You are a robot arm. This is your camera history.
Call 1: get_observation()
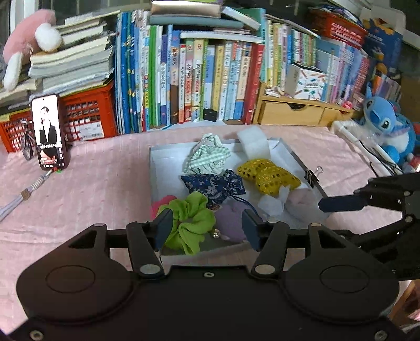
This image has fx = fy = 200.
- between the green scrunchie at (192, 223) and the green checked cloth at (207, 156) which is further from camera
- The green checked cloth.
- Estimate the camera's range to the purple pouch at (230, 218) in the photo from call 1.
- 10.4 inches.
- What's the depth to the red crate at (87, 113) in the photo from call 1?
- 14.7 inches.
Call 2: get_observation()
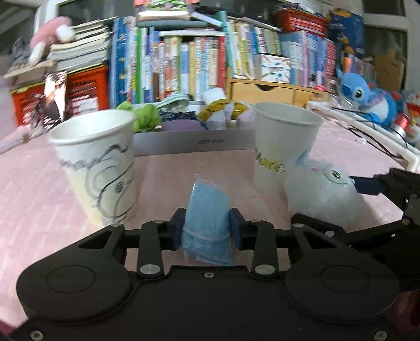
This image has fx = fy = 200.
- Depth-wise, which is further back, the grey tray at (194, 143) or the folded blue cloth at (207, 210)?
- The grey tray.
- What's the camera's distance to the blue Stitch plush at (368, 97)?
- 19.8 inches.
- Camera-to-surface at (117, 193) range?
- 5.7 inches.
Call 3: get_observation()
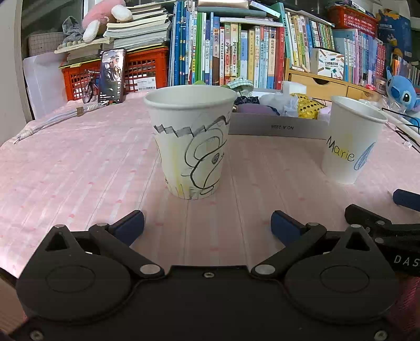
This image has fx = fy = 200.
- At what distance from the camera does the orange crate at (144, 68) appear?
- 20.0 inches.
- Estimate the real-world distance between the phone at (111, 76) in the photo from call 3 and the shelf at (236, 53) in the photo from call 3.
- 15.0 inches.
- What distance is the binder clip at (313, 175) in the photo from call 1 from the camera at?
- 13.7 inches.
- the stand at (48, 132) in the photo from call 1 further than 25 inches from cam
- No.
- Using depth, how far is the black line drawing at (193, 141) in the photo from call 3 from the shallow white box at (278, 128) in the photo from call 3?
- 7.4 inches.
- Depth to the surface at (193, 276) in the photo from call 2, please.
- 2.3 inches.
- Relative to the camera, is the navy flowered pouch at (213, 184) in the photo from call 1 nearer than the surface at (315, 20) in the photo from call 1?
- Yes.
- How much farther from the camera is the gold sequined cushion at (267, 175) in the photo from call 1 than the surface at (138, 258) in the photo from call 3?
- 9.3 inches.
